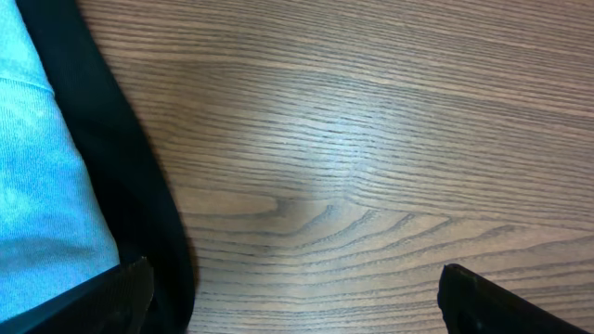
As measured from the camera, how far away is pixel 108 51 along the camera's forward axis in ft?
0.620

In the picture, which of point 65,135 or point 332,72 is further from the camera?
point 332,72

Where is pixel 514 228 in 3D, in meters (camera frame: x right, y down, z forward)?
(0.170, 0.048, 0.234)

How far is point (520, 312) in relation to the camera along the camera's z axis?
0.063 m

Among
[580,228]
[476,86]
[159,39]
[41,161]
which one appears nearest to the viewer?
[41,161]

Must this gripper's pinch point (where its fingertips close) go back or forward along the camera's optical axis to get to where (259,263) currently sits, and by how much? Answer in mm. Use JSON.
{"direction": "forward", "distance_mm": 117}

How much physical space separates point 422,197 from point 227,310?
16.3 centimetres

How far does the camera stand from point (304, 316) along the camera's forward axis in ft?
0.721

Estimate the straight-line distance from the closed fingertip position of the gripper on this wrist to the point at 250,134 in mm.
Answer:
126

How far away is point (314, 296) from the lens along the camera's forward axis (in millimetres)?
219

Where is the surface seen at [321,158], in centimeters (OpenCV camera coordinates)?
(1.6, -0.7, 21.1)

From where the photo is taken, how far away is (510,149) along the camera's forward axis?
8.99 inches

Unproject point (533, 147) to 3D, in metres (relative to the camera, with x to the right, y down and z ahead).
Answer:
(0.181, -0.015, 0.230)

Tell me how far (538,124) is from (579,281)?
0.136 m

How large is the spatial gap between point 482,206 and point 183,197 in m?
0.220

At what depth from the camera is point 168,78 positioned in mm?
195

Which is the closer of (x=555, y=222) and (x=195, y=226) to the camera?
(x=195, y=226)

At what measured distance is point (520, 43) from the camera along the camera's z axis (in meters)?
0.222

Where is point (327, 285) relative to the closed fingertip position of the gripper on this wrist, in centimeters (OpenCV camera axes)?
(2.2, 5.2, 12.4)

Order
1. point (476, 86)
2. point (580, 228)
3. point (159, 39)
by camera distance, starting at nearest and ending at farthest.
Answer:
1. point (159, 39)
2. point (476, 86)
3. point (580, 228)

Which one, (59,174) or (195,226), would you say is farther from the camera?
(195,226)

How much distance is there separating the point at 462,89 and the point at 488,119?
0.101ft

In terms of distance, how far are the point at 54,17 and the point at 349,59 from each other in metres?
0.177

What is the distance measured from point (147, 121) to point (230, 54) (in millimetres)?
70

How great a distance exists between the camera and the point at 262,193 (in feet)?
0.683

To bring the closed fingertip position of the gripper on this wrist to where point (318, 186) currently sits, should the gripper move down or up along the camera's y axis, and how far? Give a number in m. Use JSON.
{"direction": "up", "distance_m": 0.020}

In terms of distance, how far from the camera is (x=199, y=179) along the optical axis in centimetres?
20.2
